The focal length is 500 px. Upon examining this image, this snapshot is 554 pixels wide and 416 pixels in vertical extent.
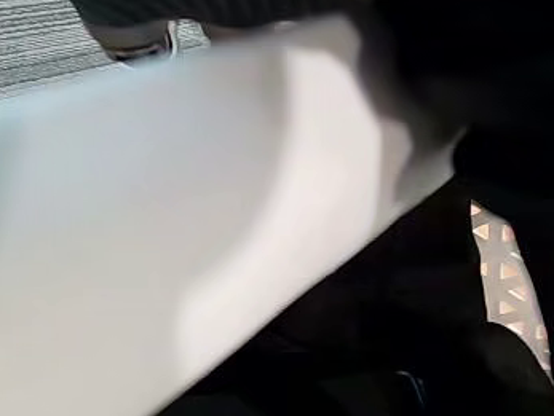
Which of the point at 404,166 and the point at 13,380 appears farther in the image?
the point at 404,166

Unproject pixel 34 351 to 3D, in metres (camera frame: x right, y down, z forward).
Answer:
(-0.032, 0.019, 0.068)

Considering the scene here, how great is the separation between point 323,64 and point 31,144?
1.81 inches

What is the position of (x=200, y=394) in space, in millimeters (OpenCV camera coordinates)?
(-22, 55, 146)

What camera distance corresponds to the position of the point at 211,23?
88 millimetres

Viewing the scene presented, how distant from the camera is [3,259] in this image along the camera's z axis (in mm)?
66

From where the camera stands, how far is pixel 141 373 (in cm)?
7.5

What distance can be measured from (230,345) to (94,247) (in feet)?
0.088

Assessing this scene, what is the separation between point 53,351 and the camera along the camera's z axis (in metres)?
0.069

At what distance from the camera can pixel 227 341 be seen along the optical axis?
81 mm

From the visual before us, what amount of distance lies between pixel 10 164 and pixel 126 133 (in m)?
0.015

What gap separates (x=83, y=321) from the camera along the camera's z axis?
70mm

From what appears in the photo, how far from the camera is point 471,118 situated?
0.074 meters

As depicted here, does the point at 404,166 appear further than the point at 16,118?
Yes

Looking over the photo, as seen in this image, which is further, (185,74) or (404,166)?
(404,166)

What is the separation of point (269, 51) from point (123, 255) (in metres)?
0.039

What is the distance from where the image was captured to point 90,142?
70 mm

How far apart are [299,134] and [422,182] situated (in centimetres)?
3.3

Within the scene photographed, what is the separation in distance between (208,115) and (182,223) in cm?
1.7

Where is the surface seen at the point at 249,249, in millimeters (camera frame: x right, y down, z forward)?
(-4, 7, 82)

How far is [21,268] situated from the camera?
2.62 inches
